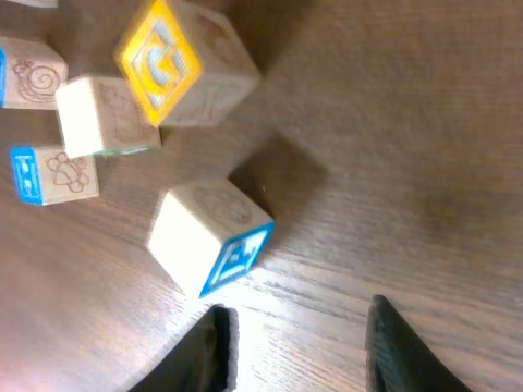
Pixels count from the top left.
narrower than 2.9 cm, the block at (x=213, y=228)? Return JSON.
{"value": false}
